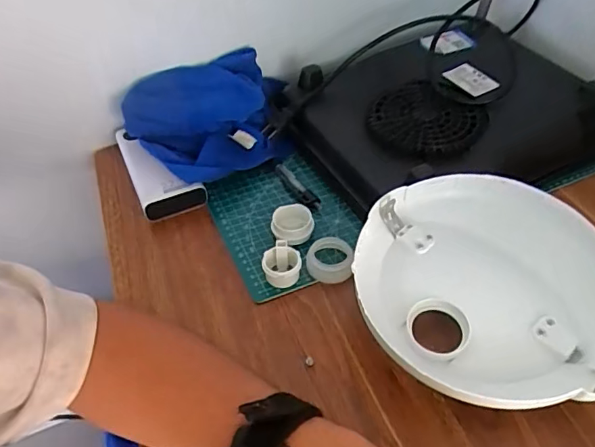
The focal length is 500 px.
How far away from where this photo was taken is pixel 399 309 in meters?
0.40

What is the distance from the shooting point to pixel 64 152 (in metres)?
0.67

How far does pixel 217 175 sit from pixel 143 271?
0.425 ft

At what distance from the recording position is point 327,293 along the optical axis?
17.61 inches

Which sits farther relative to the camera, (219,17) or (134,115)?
(219,17)

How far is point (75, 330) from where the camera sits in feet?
1.02

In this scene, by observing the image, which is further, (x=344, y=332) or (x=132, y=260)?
(x=132, y=260)

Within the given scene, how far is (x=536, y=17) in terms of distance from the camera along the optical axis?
2.205 ft

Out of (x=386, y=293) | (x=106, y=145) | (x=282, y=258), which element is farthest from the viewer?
(x=106, y=145)

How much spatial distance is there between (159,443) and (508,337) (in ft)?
0.86

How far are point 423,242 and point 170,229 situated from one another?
25.4 cm

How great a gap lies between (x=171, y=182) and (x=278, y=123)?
0.464 feet

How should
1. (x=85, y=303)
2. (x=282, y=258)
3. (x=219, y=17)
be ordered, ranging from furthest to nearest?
(x=219, y=17) → (x=282, y=258) → (x=85, y=303)

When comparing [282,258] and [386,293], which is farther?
[282,258]

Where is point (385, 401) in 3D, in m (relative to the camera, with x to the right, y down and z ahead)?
(0.067, 0.135, 0.378)

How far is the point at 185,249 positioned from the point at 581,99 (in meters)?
0.45

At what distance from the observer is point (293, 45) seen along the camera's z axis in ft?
2.53

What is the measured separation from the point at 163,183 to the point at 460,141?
0.31 metres

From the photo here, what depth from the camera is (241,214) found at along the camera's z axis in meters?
0.52

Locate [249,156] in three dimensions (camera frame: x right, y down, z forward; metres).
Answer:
(-0.054, -0.075, 0.557)

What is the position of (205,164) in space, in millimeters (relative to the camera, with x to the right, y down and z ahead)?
(-98, -62, 522)

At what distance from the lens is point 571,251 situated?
1.311 ft

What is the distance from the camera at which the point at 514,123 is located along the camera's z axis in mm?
514
